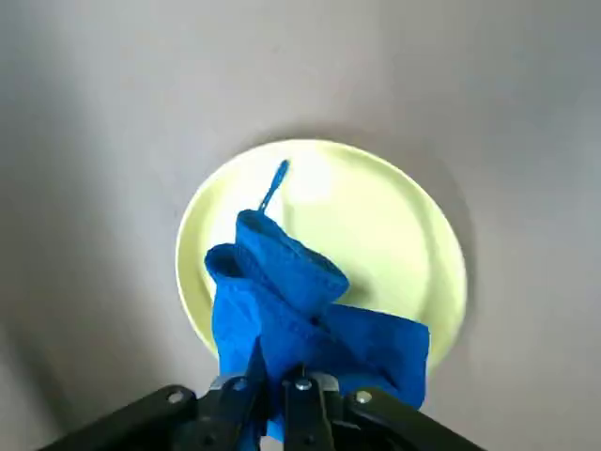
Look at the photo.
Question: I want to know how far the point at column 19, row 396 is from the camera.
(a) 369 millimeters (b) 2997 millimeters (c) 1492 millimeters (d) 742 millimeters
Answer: (a)

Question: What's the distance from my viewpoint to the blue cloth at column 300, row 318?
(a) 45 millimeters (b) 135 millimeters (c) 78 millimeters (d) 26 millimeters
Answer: (b)

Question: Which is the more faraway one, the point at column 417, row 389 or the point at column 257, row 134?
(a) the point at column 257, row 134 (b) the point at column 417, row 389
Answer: (a)

